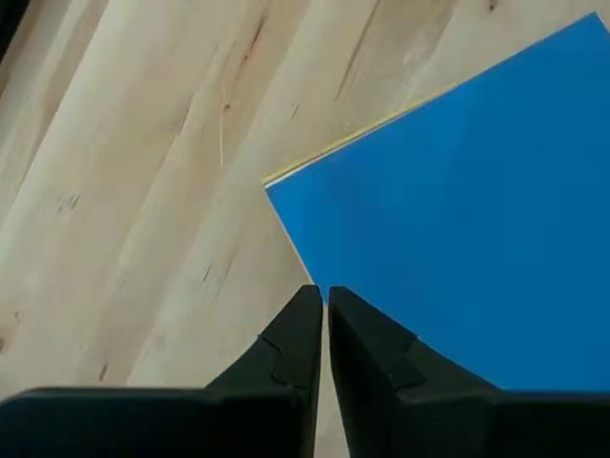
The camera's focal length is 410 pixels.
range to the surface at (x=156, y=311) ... 272 millimetres
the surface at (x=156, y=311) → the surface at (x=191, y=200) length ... 78 millimetres
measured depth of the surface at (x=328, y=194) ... 266 millimetres
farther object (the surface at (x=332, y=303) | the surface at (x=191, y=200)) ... the surface at (x=191, y=200)
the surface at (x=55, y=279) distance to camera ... 275 millimetres
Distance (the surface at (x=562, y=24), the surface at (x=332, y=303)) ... 275 millimetres
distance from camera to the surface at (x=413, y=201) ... 264 millimetres
